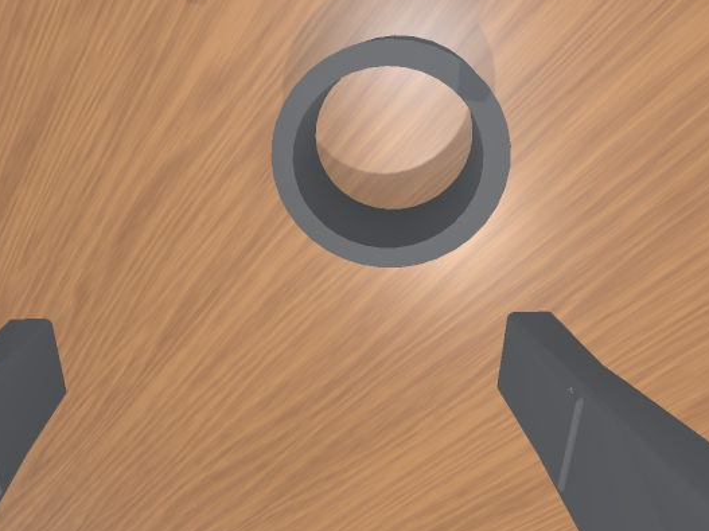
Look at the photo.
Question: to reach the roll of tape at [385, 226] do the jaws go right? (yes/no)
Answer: yes

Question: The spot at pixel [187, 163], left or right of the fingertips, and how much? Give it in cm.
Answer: 5.6 centimetres to the left

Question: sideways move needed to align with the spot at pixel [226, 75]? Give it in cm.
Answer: 3.1 centimetres to the left

